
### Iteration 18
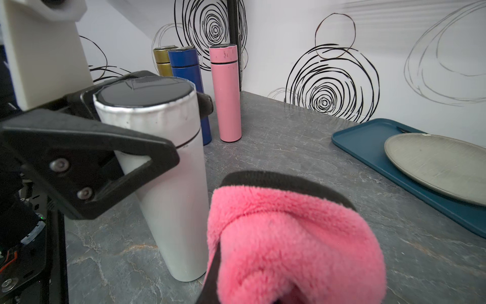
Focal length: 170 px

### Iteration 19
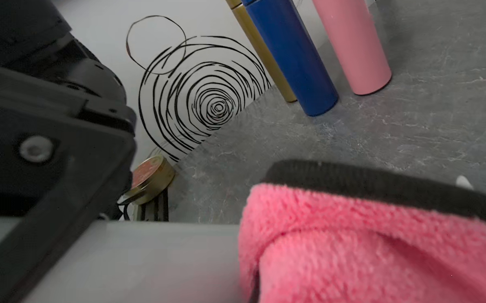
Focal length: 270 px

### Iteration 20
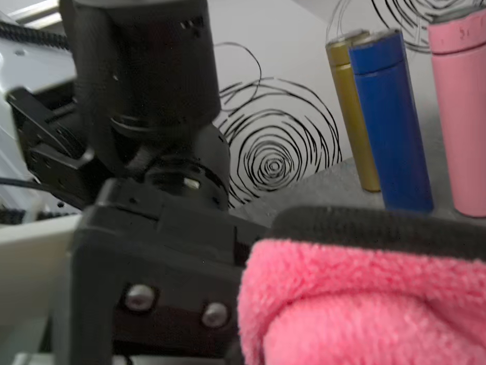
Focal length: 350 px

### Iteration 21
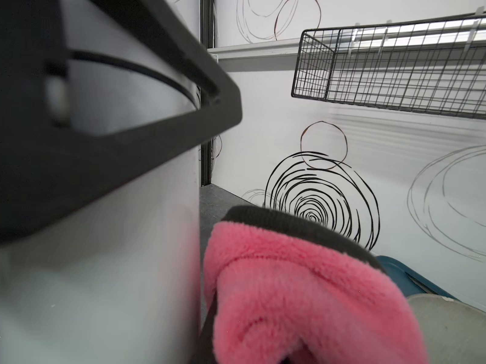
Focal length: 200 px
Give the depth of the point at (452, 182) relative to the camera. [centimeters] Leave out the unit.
37.8
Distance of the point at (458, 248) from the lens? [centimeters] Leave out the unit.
38.7
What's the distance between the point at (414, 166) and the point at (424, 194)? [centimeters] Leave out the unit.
5.5
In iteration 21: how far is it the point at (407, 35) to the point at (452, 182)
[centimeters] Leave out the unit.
25.4
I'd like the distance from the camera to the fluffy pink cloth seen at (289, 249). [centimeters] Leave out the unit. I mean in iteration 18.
5.7
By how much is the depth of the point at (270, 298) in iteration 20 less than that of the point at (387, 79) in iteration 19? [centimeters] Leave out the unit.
30.5
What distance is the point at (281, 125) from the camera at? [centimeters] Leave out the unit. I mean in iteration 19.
49.1
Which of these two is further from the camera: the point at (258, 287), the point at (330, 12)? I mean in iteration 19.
point at (330, 12)
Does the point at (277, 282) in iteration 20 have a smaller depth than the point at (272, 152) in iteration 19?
yes
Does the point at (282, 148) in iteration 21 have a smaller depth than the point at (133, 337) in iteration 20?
no
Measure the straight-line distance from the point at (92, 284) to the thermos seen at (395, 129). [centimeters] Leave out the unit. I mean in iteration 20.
37.2
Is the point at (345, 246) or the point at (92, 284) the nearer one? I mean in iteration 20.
point at (345, 246)
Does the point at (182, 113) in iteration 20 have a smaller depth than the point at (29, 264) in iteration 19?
no
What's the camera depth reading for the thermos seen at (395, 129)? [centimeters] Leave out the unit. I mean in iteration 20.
38.6
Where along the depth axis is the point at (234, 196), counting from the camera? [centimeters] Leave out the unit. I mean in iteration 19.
42.6
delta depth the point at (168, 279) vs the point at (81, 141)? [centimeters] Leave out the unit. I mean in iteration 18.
14.0
